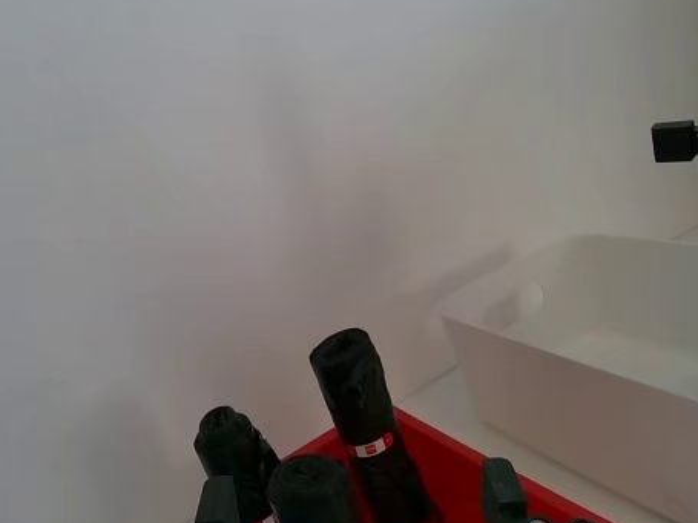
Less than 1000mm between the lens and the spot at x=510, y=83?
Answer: yes
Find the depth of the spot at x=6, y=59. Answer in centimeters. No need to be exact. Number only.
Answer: 42
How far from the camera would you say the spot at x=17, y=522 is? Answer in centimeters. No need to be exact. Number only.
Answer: 45
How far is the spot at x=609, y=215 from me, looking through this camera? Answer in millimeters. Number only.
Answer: 748
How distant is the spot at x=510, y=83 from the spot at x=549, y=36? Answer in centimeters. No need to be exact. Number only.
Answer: 7
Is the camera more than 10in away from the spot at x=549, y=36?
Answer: yes
